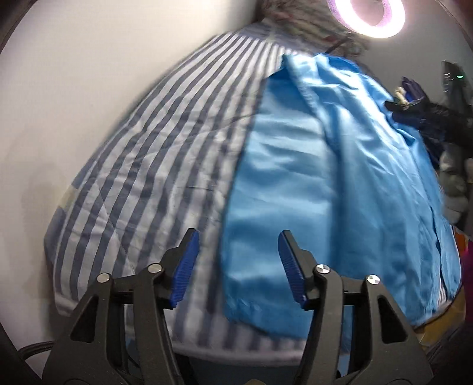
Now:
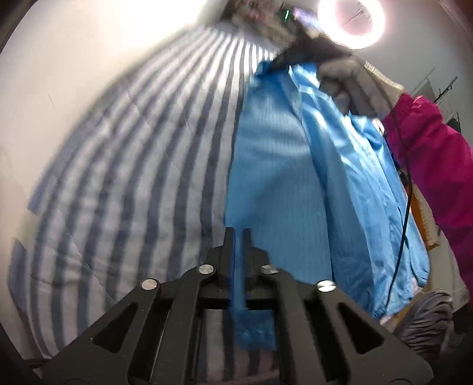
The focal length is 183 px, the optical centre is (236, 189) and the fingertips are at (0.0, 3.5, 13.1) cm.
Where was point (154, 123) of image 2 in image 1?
[176, 120]
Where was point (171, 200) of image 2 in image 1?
[183, 180]
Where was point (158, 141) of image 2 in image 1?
[179, 134]
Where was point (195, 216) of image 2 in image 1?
[201, 192]
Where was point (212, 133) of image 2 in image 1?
[227, 127]
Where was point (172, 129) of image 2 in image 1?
[191, 124]
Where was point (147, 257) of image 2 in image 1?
[157, 222]
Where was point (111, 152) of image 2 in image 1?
[139, 142]
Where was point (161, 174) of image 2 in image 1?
[179, 160]
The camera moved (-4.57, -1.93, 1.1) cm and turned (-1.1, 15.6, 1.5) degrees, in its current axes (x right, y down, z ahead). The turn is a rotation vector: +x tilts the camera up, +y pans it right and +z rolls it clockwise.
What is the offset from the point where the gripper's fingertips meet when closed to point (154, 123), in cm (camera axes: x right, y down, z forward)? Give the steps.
Same point in image 1: (176, 120)
Lens distortion: too large to triangulate
Depth ≈ 18.3 cm
Right of the camera ≈ -9.4 cm
Down from the camera ≈ -7.4 cm
Offset = (right, down, depth) - fingertips = (-9.4, -7.4, 18.3) - (0.0, 3.5, 13.1) = (-9.4, -10.9, 5.2) cm
Would the fingertips close on that exact spot? no
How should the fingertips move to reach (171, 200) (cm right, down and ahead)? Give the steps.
Same point in image 1: (183, 180)
Lens distortion: small
Corrected for the turn = (183, 180) rotated by (1.1, -15.6, -1.5) degrees = (122, 177)
Shift in x = 122 - 171 = -49 px
Pixels from centre = 122 - 236 = -114 px
Depth = (focal length · move right - pixels from centre · move ahead) / shift = (183 · (-4.57) - (-114) · 1.1) / (-49) = (-836.31 - (-125.4)) / (-49) = -710.91 / (-49) = 14.5 cm
Right of the camera ≈ -5.4 cm
Down from the camera ≈ 1.0 cm
Offset = (right, down, depth) - fingertips = (-5.4, 1.0, 14.5) - (0.0, 3.5, 13.1) = (-5.4, -2.5, 1.4) cm
Would the fingertips close on that exact spot? no
